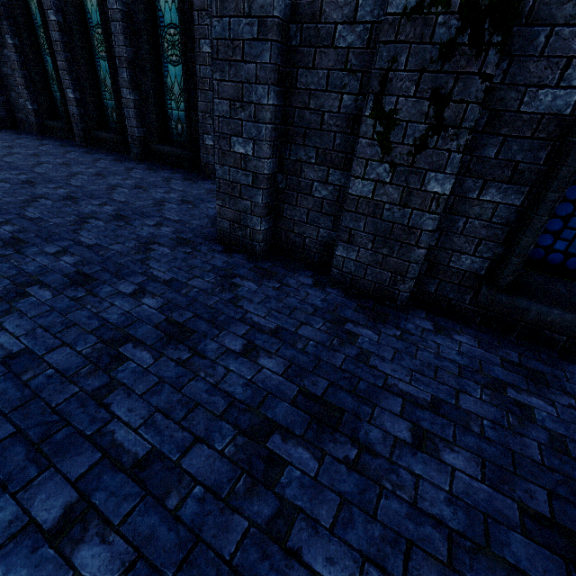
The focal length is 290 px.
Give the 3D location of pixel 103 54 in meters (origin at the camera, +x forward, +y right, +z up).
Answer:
(8.86, -5.69, 7.18)

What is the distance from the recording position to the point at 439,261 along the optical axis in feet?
10.8

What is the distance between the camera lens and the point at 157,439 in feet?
6.03

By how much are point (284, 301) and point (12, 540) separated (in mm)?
2568

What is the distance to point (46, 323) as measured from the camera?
2609 millimetres

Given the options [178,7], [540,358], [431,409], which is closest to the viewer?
[431,409]

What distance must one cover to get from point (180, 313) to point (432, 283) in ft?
9.44

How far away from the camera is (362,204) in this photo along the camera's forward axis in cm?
318

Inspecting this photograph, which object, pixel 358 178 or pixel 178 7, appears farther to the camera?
pixel 178 7

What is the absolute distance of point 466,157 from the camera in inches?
110

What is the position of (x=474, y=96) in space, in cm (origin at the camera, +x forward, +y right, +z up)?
(237, 154, 157)

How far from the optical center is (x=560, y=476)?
6.30 feet

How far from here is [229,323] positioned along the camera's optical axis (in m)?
2.89

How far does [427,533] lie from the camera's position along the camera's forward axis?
157cm

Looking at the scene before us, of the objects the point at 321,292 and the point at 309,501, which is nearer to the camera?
the point at 309,501

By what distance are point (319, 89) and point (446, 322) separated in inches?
118

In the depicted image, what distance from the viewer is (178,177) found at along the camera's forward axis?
790cm

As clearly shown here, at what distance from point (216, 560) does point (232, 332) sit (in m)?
1.66

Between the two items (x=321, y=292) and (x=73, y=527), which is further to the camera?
(x=321, y=292)

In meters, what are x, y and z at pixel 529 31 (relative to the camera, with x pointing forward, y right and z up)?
(2.27, 1.91, 2.02)

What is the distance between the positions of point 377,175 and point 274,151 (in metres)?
1.38

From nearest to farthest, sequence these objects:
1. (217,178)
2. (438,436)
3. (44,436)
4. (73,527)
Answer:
(73,527), (44,436), (438,436), (217,178)

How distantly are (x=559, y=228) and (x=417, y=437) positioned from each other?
272cm
